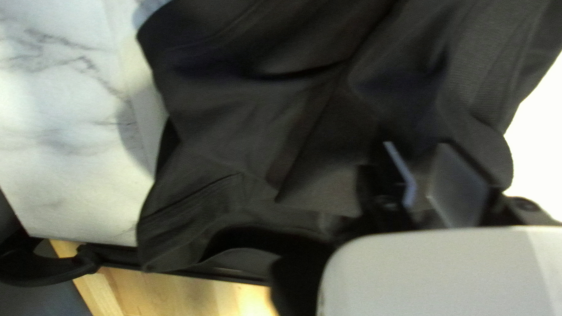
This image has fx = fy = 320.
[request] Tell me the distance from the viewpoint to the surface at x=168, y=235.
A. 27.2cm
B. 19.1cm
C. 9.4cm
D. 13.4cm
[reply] B
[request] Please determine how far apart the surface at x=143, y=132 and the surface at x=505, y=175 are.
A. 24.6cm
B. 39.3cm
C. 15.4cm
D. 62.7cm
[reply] A
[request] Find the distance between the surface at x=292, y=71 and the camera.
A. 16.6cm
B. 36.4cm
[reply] A
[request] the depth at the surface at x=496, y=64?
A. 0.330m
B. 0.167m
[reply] B
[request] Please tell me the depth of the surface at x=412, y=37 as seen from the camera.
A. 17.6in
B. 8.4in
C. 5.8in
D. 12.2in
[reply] C
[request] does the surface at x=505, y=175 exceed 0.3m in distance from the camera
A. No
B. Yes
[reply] A
